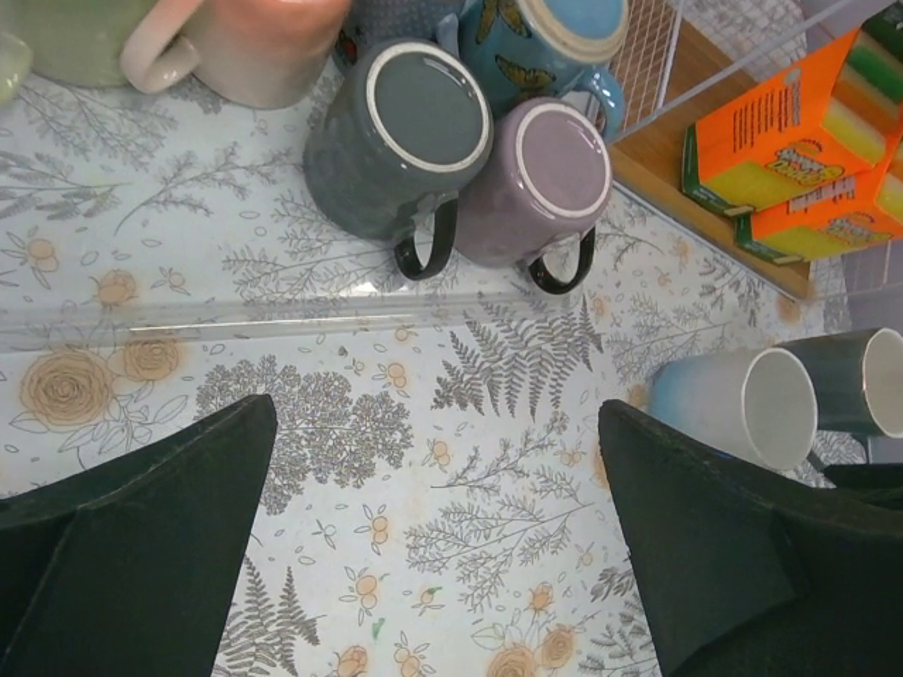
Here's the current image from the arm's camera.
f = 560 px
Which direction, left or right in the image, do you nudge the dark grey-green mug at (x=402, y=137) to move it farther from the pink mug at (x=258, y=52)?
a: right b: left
a
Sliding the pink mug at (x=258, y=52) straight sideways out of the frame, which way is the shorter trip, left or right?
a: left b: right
a
